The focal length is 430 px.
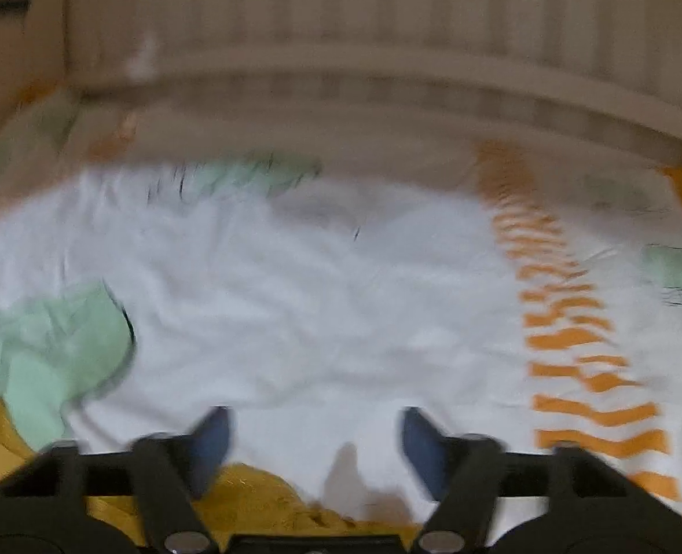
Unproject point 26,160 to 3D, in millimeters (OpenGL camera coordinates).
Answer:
(-649, 264, -707)

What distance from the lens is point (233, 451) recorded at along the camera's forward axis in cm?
19.6

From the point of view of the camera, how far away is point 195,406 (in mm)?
224

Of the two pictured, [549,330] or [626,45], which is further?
[626,45]

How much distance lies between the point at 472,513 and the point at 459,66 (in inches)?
35.31

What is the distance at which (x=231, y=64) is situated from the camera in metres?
0.913

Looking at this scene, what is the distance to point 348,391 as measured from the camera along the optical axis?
9.33 inches

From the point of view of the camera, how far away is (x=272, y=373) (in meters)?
0.253

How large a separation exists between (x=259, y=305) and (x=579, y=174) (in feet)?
2.098

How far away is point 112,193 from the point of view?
609 millimetres

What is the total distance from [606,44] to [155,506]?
103.3cm

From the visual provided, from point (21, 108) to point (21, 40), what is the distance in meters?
0.237

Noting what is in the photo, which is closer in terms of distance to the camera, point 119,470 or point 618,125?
point 119,470

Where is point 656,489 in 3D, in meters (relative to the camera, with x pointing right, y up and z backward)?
(0.174, -0.108, -0.165)

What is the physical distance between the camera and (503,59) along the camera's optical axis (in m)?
0.758

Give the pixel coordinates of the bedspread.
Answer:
[311, 314]

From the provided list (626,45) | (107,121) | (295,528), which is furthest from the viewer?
(107,121)

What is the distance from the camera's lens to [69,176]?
69.4 centimetres
